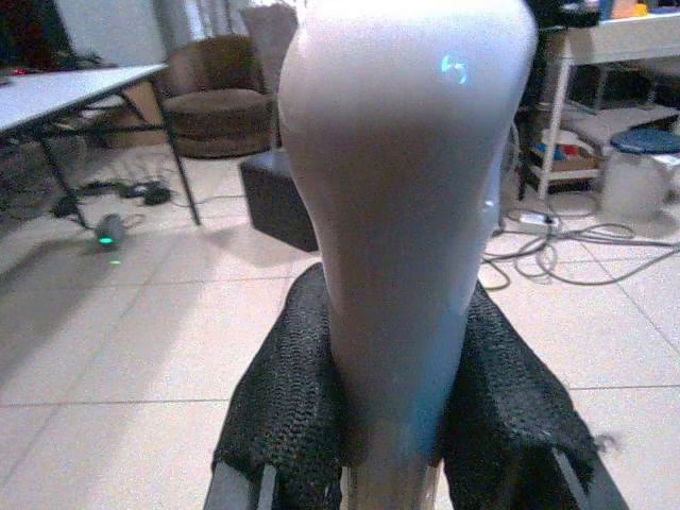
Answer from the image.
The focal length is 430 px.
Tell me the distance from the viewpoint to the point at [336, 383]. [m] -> around 0.061m
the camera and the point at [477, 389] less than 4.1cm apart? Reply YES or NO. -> NO
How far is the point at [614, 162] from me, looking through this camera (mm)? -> around 1445mm
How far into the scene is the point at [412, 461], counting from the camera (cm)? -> around 7.1cm
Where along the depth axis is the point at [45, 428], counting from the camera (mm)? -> around 989mm
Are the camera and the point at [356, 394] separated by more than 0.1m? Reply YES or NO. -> NO
